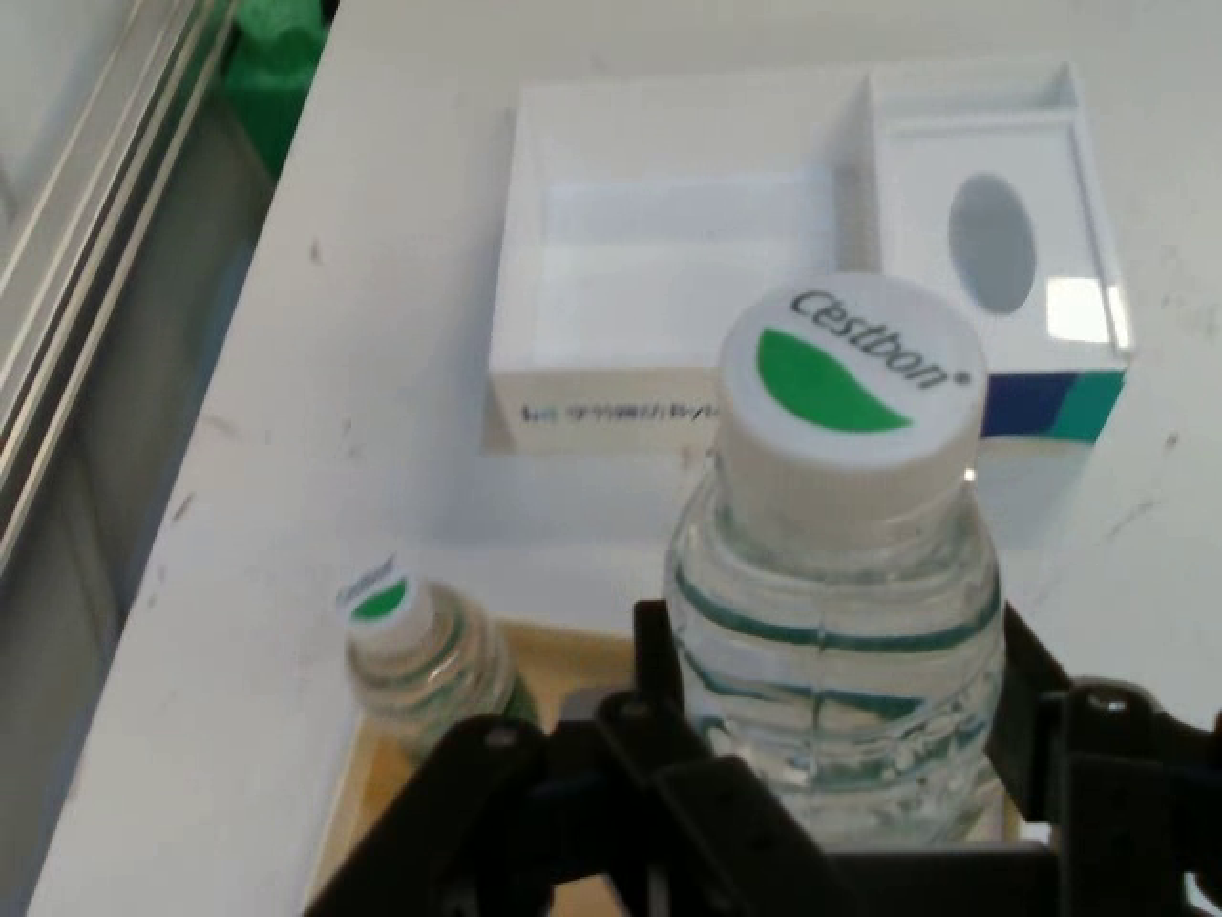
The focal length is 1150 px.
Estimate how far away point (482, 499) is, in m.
0.62
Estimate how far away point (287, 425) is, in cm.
65.8
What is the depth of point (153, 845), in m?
0.55
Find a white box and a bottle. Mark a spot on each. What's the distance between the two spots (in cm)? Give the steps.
White box: at (673, 199), depth ≈ 70.2 cm
Bottle: at (430, 663), depth ≈ 40.9 cm
Gap in the image plane ≈ 25.1 cm
Depth gap = 70.2 − 40.9 = 29.3 cm
Straight-line distance = √(gap in the image plane² + depth gap²) = √(25.1² + 29.3²) = 38.6 cm
